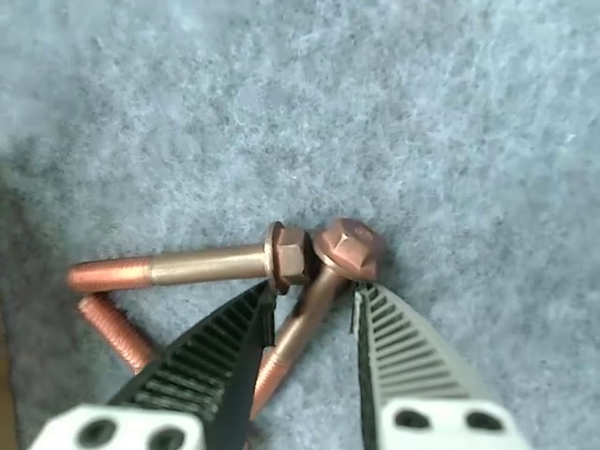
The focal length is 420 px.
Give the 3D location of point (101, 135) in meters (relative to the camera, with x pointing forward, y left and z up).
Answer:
(0.122, 0.057, 0.026)

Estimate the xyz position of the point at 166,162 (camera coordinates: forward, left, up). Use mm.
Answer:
(122, 38, 18)

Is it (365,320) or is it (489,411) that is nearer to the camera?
(489,411)

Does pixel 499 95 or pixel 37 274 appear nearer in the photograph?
pixel 499 95

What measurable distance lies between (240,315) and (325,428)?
59mm

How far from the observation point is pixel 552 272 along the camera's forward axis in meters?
0.118

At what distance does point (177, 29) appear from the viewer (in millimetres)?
111

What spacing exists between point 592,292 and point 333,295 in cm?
7.2

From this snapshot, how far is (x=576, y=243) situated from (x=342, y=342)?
0.233ft

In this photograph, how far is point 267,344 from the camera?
0.395 feet

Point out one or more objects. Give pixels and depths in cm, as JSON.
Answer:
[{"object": "grey carpeted table", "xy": [450, 113], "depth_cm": 10.9}, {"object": "level bolt", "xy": [207, 265], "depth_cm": 12.0}, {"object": "slanted bolt", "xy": [323, 282], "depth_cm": 11.6}]

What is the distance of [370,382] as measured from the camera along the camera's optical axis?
87mm

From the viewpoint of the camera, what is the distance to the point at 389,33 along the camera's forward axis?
0.105 metres

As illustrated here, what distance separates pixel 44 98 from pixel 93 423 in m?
0.093

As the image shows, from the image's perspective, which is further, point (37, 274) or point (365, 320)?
point (37, 274)

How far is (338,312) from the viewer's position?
0.423ft

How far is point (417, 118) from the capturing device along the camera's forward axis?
4.33 inches

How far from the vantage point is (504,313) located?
12.3 centimetres
